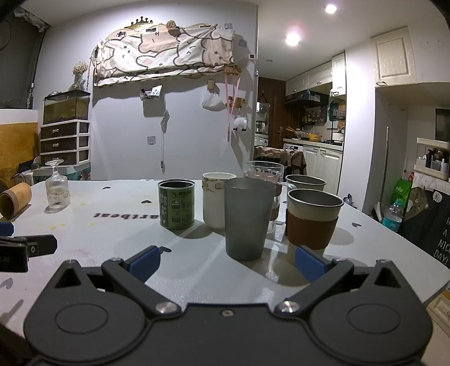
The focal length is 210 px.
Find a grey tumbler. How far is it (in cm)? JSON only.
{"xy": [247, 216], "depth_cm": 27.6}
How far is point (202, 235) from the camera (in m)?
0.37
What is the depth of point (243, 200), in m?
0.27
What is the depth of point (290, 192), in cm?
29.7
